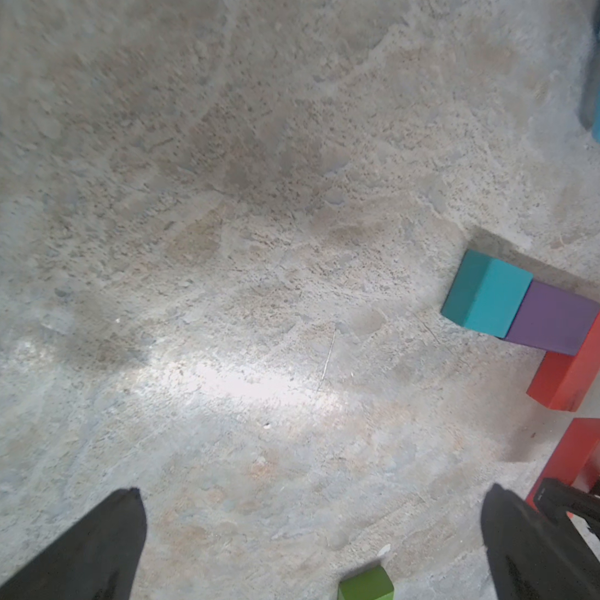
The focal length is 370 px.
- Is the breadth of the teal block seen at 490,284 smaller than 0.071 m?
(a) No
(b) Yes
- (b) Yes
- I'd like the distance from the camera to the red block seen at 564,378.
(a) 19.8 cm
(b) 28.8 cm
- (a) 19.8 cm
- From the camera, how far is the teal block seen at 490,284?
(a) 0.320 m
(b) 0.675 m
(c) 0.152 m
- (c) 0.152 m
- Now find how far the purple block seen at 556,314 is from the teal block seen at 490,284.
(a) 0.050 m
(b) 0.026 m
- (a) 0.050 m
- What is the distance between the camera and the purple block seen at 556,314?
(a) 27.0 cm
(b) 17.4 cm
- (b) 17.4 cm
